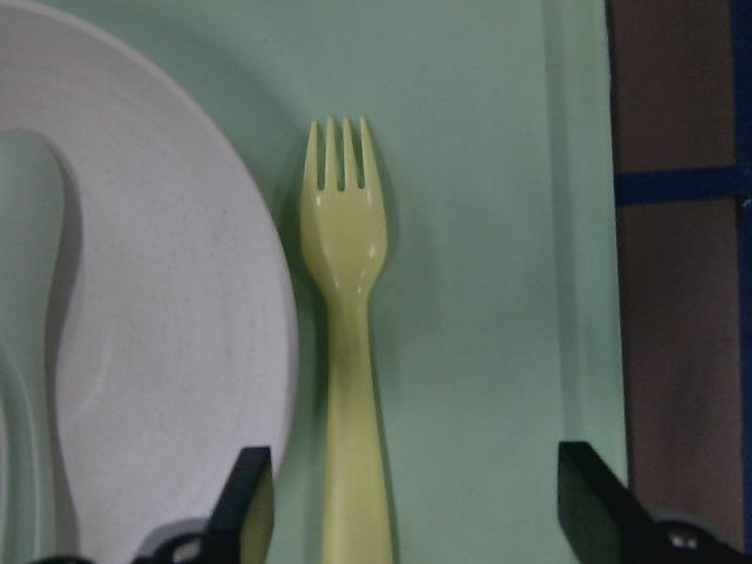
TCP line-up move for the fork = left by 2.0 cm / up by 6.7 cm
Cam-frame gripper up/down to face the plate seen at (x=171, y=334) = up
the spoon fingertip range = 14.9 cm
